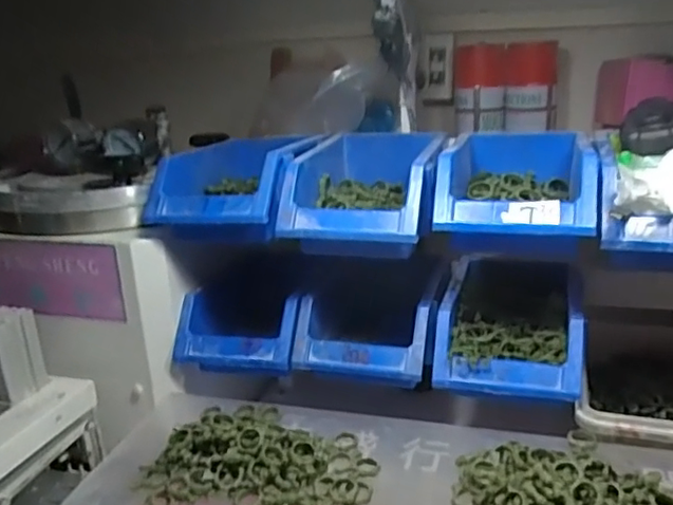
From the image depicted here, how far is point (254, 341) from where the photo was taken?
58.6cm

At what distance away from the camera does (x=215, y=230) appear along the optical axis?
64.2 cm

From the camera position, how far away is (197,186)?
61.5 centimetres

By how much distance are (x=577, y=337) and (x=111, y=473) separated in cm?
38.5

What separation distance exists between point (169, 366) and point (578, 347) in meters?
0.38

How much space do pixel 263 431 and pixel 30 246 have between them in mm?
314

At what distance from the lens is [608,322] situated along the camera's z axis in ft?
2.09

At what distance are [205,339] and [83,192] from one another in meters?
0.18

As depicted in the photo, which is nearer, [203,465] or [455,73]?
[203,465]

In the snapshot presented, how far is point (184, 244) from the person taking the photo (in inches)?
24.87

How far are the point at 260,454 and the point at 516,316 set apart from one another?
0.25 meters

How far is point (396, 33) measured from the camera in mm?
548

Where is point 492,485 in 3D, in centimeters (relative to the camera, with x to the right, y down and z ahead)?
(10.4, 15.5, 40.5)

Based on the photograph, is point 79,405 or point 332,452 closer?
point 332,452

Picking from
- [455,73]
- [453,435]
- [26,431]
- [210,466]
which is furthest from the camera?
[455,73]

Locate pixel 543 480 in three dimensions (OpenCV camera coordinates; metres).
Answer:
(0.133, 0.146, 0.390)

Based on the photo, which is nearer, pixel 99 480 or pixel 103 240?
pixel 99 480

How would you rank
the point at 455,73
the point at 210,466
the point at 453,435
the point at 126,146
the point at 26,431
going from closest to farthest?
the point at 210,466
the point at 26,431
the point at 453,435
the point at 126,146
the point at 455,73

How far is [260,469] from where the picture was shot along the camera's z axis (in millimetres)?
455

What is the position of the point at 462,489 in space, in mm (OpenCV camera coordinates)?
(88, 165, 425)

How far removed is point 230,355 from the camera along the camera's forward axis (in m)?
0.59

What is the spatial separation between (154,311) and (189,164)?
0.476 ft

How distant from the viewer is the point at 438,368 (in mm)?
520
